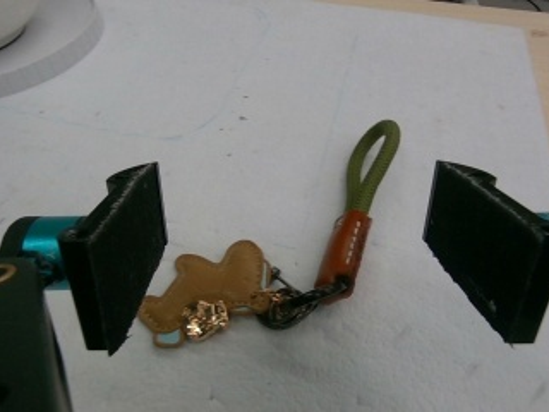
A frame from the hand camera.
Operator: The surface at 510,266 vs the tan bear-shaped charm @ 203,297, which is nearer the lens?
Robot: the surface at 510,266
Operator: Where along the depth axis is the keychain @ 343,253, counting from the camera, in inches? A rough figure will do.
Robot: ~6 in
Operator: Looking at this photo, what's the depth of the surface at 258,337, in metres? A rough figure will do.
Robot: ~0.14 m
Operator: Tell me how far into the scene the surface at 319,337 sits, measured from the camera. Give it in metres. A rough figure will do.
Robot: ~0.15 m
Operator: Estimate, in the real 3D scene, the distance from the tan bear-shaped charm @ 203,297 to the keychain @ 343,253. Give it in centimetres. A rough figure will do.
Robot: ~6 cm
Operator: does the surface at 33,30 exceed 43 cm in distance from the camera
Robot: no
